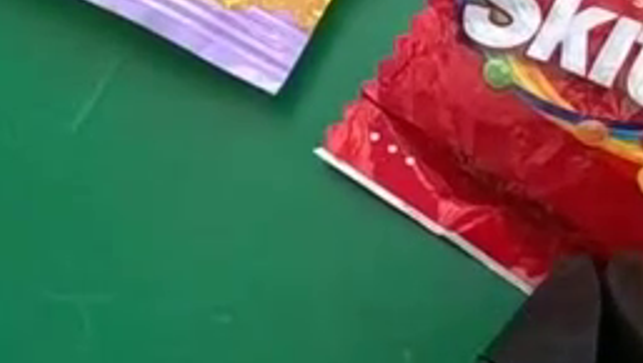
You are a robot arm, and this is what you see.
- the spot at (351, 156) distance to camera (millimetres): 113
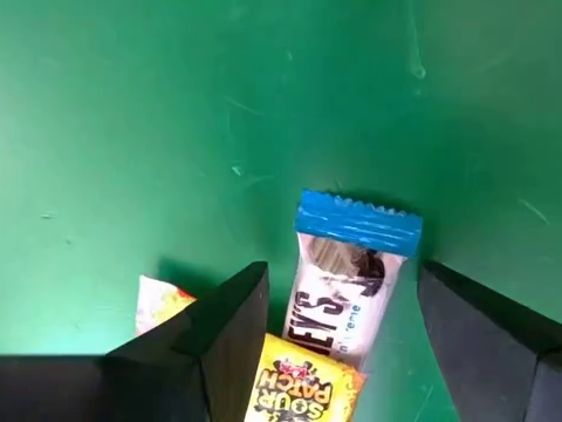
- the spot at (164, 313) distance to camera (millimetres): 128
